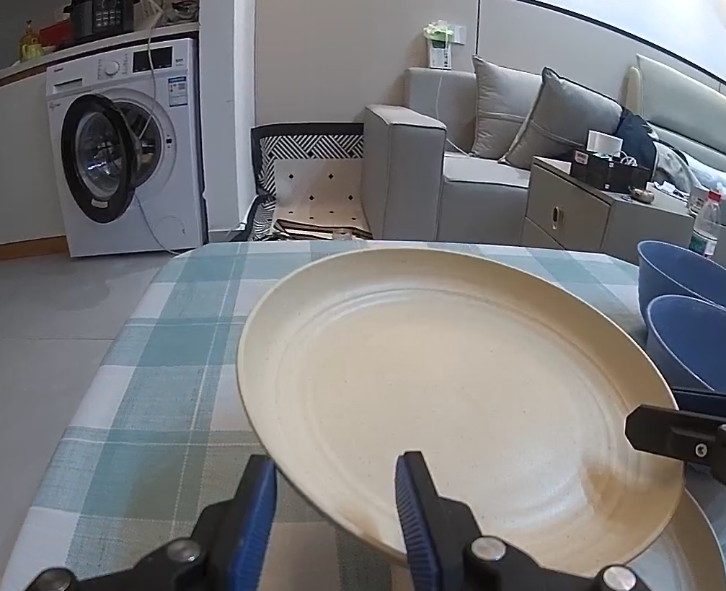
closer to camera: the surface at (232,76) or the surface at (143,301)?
The surface at (143,301).

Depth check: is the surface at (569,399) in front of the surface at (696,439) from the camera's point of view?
No.

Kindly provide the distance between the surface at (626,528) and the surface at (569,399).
3.2 in.

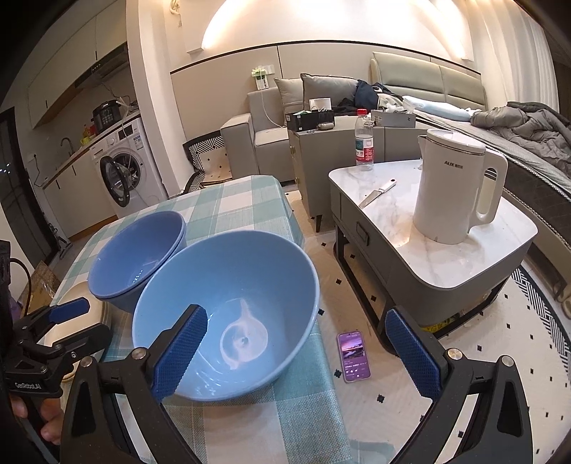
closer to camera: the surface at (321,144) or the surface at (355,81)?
The surface at (321,144).

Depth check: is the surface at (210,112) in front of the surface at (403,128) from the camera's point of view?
No.

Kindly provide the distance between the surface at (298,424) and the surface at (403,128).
39.9 in.

